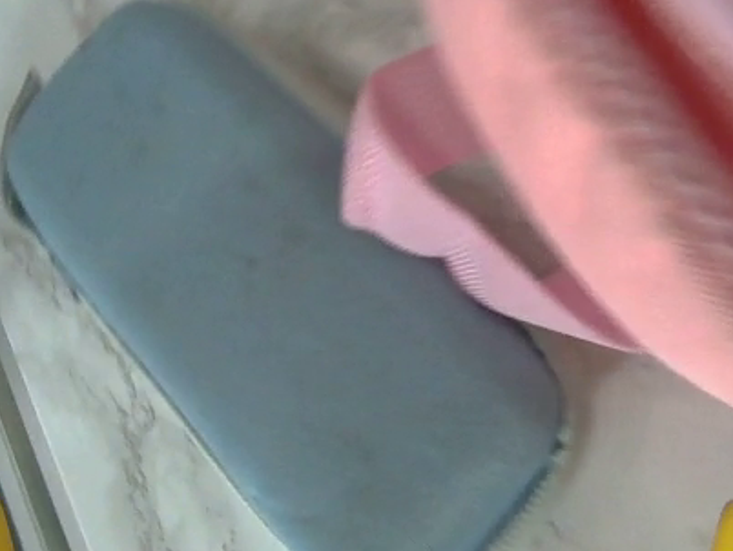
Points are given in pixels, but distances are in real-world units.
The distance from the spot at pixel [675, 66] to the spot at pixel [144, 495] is 18.1 cm.
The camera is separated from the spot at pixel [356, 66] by 21.3 cm.
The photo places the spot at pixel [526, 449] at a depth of 15.4 cm.
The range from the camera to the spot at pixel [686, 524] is 16.7 cm.
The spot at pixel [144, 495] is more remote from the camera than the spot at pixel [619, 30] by 10.9 cm.
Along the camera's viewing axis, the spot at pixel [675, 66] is 10.0 cm out.
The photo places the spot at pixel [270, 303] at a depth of 16.9 cm.
